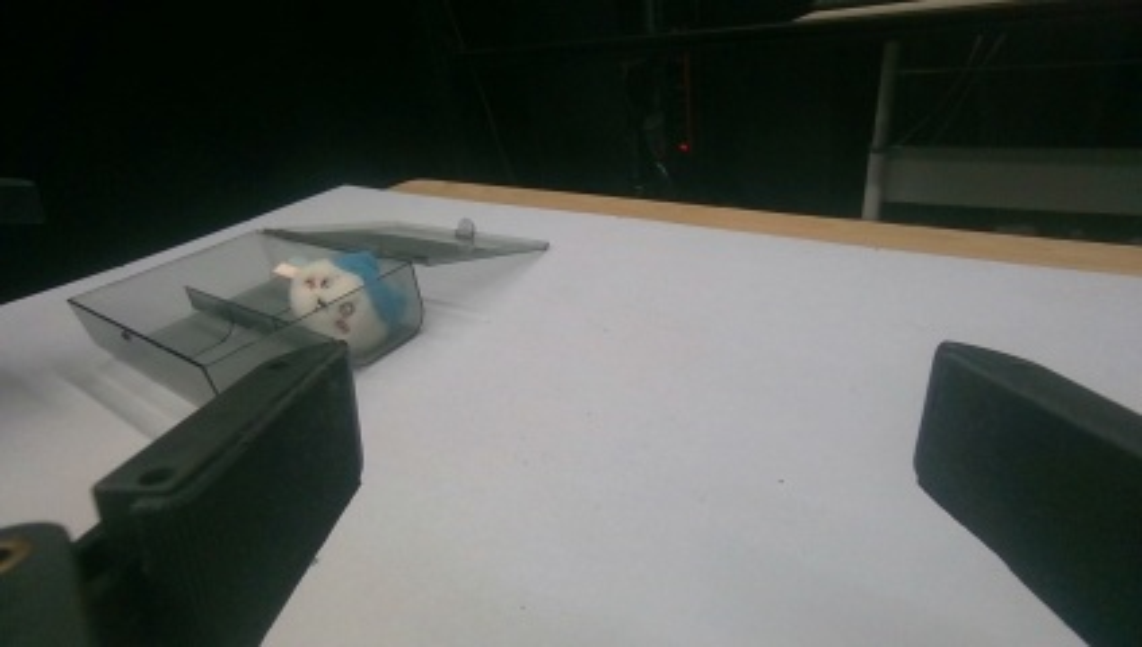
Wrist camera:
A grasp on the small plush toy requires a jaw opening of about 6.3 cm.
Along the camera's viewing axis, the small plush toy is 30.9 cm out.
